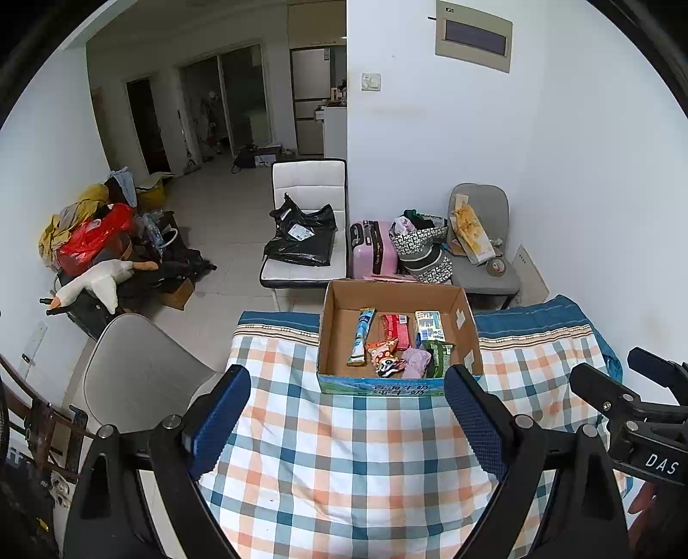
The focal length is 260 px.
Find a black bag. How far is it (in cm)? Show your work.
Location: (301, 241)
Opposite edges: (276, 226), (334, 237)
Apparent span = √((334 - 276)² + (237 - 226)²) = 59 px
Actual span ≈ 30.9 cm
Depth = focal length × actual span / apparent span = 260 × 30.9 / 59 = 136.2 cm
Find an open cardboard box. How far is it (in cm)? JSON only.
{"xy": [467, 331], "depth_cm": 56.2}
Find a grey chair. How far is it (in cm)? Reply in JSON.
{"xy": [479, 278], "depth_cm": 121.6}
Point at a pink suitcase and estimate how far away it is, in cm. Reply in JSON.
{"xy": [372, 250], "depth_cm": 126.9}
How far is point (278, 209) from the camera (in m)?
1.29
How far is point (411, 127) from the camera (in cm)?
106.5
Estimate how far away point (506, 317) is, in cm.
66.8
